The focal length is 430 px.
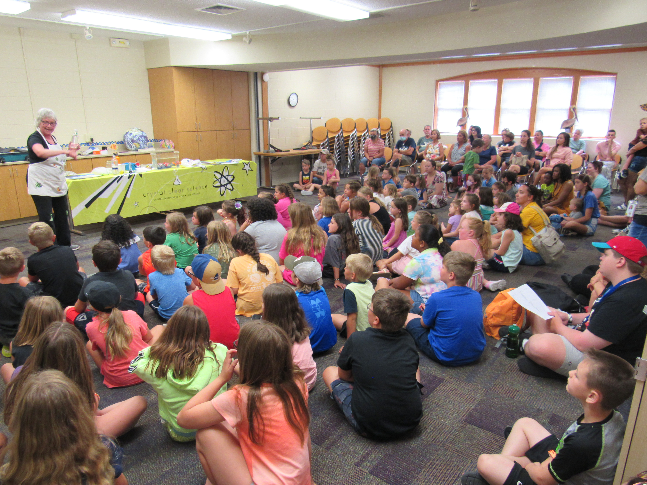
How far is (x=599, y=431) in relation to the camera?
1.52 metres

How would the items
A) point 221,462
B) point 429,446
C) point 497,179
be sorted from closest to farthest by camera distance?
point 221,462 → point 429,446 → point 497,179

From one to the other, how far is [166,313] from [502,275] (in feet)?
10.8

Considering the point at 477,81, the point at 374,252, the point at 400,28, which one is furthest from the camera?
the point at 477,81

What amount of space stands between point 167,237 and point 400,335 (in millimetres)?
2644

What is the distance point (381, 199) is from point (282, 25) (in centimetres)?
314

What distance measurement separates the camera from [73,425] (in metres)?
1.25

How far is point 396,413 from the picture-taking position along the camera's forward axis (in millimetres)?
2035

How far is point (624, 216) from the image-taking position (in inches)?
245

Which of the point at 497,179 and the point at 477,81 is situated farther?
the point at 477,81

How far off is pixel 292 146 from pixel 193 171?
3926 millimetres

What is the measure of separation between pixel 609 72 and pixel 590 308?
28.5 feet

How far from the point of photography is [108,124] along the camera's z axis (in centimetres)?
766

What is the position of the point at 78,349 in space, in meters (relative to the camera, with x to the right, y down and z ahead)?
(-0.96, 0.42, 1.68)

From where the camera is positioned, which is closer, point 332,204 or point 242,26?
point 332,204

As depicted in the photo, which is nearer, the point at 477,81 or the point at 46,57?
the point at 46,57

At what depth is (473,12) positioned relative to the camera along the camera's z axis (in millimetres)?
5590

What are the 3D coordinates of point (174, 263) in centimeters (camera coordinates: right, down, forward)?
(-109, 16, 314)

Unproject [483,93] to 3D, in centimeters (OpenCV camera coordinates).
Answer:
(417, -389, 1114)

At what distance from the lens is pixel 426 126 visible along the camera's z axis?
1010 cm

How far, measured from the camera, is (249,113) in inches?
360

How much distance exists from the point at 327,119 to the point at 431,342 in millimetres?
9385

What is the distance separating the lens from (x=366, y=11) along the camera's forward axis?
5.46 m
